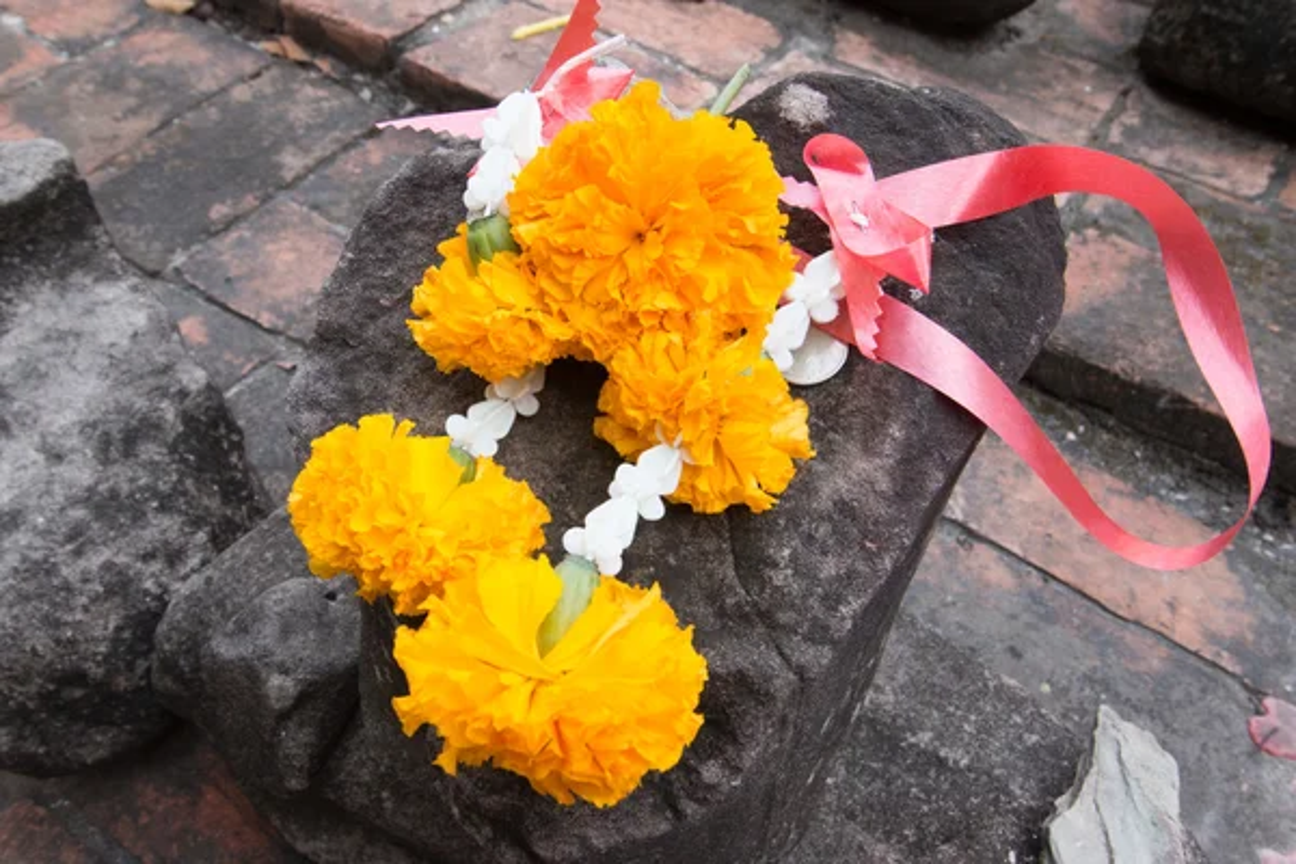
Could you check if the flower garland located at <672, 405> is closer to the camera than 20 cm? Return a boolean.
false
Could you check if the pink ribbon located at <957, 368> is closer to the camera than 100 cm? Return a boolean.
true
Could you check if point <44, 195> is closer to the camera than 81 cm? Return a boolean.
true
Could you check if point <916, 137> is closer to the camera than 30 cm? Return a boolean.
false
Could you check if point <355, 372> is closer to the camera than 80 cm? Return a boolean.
true
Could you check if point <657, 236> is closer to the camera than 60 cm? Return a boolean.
true
